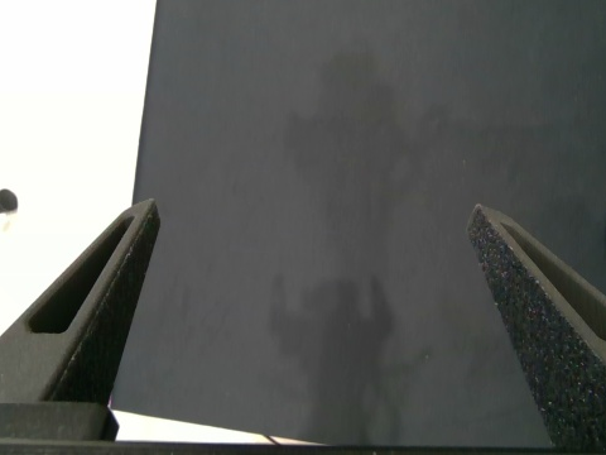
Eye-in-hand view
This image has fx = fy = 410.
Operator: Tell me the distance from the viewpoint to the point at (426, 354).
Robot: 44.6 centimetres
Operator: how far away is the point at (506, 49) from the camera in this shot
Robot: 46.5 centimetres
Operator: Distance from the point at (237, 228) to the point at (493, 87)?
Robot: 32.6 centimetres
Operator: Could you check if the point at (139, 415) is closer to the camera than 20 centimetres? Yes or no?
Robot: no
